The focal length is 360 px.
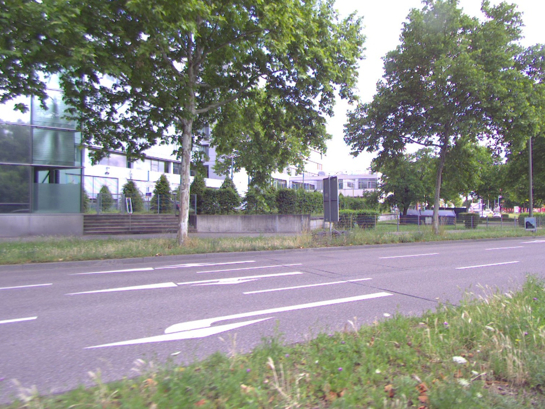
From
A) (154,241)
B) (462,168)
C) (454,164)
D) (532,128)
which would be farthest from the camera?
(454,164)

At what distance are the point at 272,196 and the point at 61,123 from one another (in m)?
13.2

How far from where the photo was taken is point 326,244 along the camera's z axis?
14.6 metres

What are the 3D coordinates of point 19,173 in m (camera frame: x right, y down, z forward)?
(-12.94, -1.54, 19.23)

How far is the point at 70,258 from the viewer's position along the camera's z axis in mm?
10747

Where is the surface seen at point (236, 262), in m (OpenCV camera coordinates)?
(-1.02, 1.61, 10.44)

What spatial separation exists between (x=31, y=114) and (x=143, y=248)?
1228 centimetres

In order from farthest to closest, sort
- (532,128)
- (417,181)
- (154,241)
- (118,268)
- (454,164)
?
(417,181) → (454,164) → (532,128) → (154,241) → (118,268)

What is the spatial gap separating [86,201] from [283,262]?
14.8 meters

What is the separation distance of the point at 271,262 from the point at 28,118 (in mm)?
16594

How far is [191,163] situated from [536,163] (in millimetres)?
53404

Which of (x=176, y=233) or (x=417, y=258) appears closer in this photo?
(x=417, y=258)

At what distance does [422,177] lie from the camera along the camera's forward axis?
39.1m

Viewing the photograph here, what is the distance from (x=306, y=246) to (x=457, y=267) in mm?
6336

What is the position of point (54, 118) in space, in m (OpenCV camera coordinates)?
(-11.69, -4.45, 20.02)

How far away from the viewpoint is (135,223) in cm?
2201

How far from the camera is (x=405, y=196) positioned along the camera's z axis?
39.7 metres

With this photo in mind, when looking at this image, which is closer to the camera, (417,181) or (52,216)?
(52,216)

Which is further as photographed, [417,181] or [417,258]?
[417,181]

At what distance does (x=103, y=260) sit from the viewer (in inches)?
431

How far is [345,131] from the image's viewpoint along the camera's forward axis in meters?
15.4

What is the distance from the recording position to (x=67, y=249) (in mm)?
10899

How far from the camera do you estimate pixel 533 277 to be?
7.17 m
